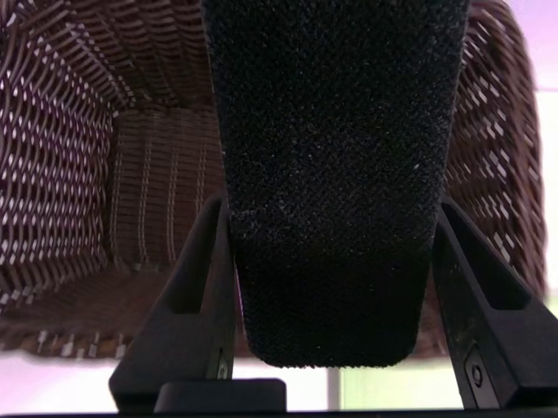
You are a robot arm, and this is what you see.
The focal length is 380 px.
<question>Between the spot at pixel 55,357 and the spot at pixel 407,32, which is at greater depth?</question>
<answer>Of the spot at pixel 55,357 and the spot at pixel 407,32, the more distant from the viewpoint is the spot at pixel 55,357.</answer>
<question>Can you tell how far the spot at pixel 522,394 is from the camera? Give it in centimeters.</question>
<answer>From the look of it, the spot at pixel 522,394 is 6.6 cm from the camera.</answer>
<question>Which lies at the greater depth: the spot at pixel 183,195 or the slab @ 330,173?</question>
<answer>Looking at the spot at pixel 183,195 and the slab @ 330,173, the one further back is the spot at pixel 183,195.</answer>
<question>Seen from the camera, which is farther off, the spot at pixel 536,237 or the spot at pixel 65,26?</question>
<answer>Of the spot at pixel 536,237 and the spot at pixel 65,26, the more distant from the viewpoint is the spot at pixel 65,26.</answer>
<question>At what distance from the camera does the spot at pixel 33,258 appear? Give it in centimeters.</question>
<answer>In camera coordinates, the spot at pixel 33,258 has a depth of 22.3 cm.</answer>
